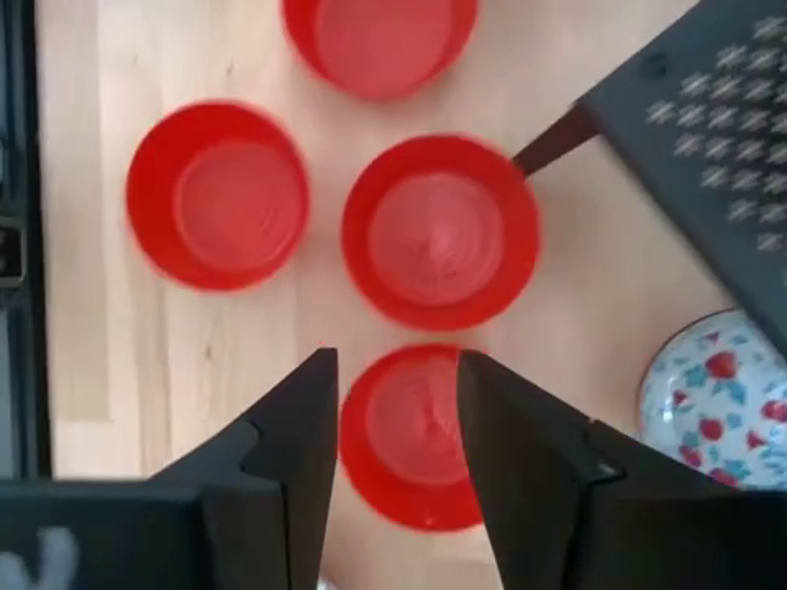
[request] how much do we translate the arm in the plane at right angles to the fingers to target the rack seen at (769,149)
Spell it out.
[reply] Right by one hundred fifty-two millimetres, then up by thirty-seven millimetres
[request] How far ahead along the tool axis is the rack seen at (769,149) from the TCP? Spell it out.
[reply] One hundred sixteen millimetres
